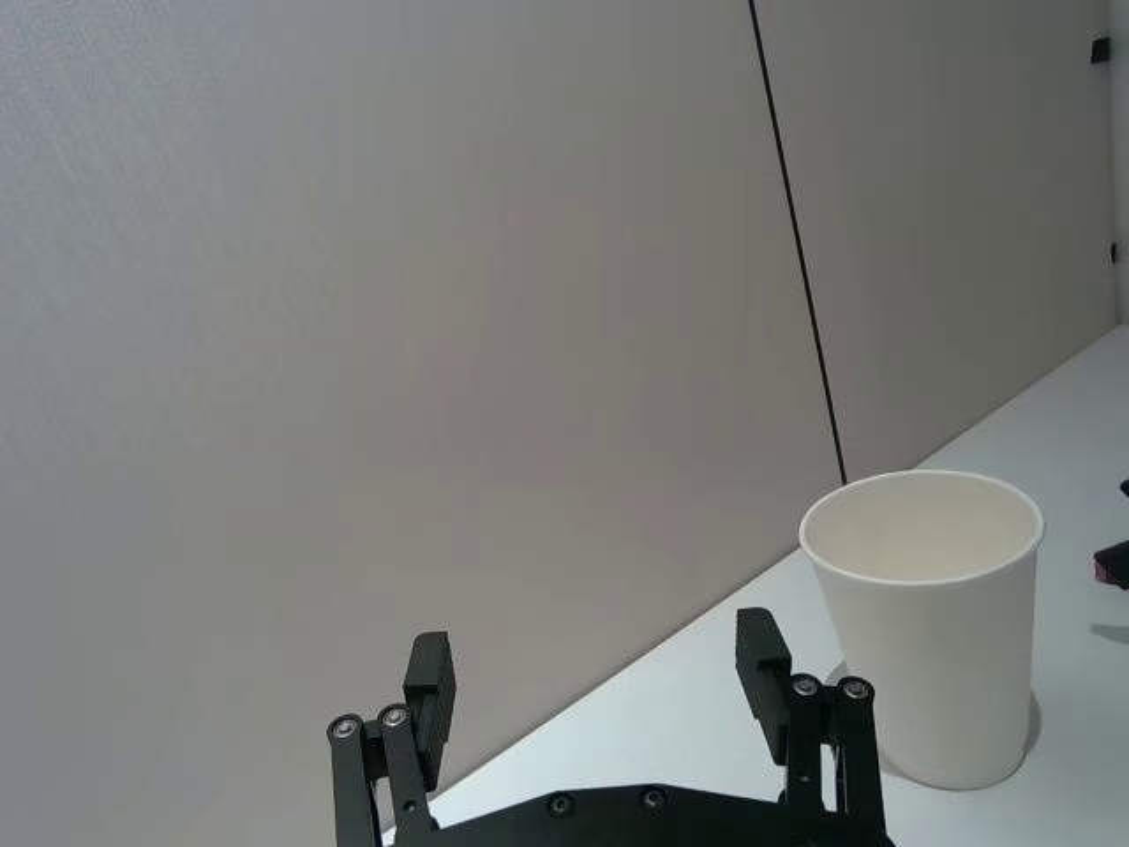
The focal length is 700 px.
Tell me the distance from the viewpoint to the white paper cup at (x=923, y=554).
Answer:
31.4 centimetres, roughly.
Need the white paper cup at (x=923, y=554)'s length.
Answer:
About 13.0 centimetres, I think.
